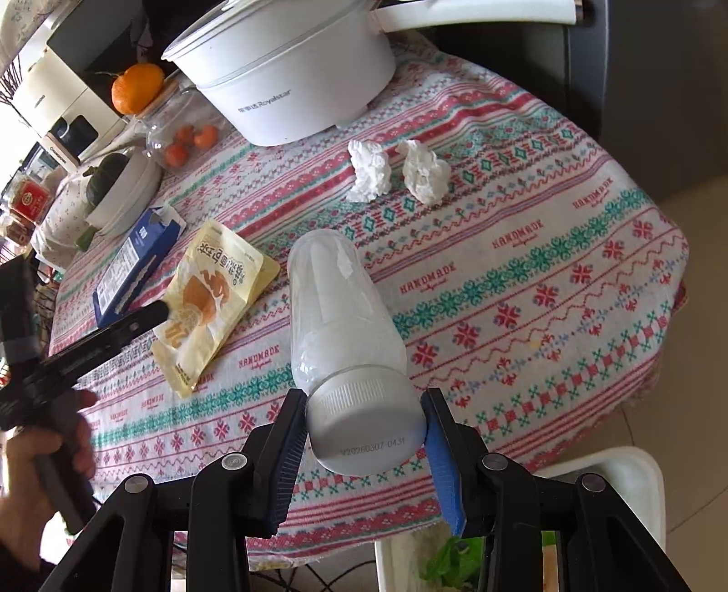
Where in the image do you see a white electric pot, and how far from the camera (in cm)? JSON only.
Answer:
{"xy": [291, 78], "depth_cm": 25.9}

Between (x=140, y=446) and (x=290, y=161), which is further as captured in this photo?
(x=290, y=161)

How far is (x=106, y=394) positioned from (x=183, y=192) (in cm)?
29.5

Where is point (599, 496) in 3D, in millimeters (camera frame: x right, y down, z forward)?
(47, 38, 48)

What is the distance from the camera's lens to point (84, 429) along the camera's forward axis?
0.31 meters

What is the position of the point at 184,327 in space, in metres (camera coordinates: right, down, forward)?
(-0.173, 0.020, 0.293)

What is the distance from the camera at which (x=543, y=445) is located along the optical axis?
0.17 meters

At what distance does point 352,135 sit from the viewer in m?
0.32

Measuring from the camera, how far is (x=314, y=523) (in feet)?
0.63

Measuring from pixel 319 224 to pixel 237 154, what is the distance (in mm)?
216

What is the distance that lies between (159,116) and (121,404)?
0.39 m

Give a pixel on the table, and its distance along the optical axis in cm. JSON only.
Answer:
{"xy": [569, 255], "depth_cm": 19.4}

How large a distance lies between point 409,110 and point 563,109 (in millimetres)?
228

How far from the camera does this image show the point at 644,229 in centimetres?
16.4

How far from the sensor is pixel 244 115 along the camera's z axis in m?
0.30

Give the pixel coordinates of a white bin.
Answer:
(637, 474)

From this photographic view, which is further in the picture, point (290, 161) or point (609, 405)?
point (290, 161)

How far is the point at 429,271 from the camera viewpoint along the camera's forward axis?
0.758ft

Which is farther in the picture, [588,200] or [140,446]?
[140,446]

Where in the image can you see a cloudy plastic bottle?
(339, 319)

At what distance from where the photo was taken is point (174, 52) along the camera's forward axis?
219mm
